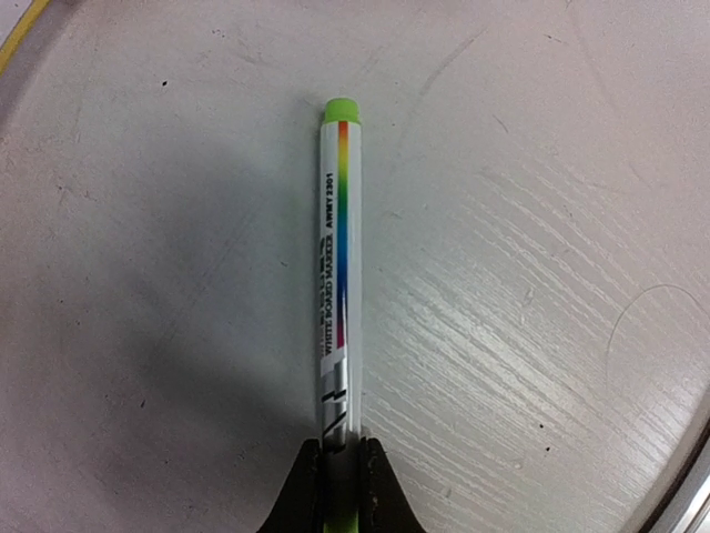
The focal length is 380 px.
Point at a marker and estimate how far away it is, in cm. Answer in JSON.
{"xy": [341, 147], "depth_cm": 9.9}
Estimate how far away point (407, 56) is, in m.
0.106
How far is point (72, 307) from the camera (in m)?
0.100
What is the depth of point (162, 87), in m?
0.106
